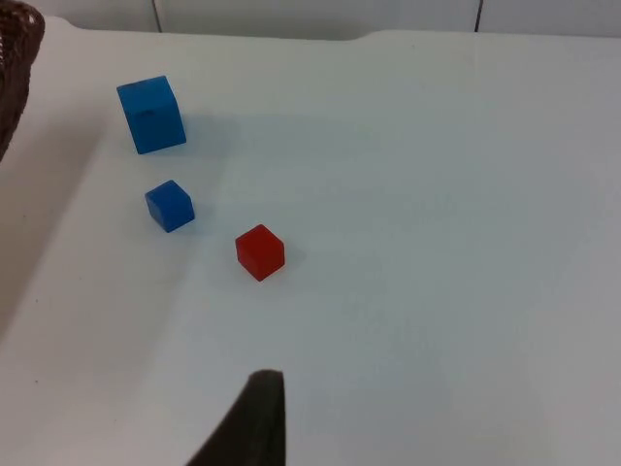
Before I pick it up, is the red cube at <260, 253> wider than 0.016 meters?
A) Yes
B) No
A

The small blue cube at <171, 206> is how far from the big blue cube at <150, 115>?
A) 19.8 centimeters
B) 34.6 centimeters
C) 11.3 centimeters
C

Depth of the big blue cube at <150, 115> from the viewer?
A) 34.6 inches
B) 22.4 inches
B

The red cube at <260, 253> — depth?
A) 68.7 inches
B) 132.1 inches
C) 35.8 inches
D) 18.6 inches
D

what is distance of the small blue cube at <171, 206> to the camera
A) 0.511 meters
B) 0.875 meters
A

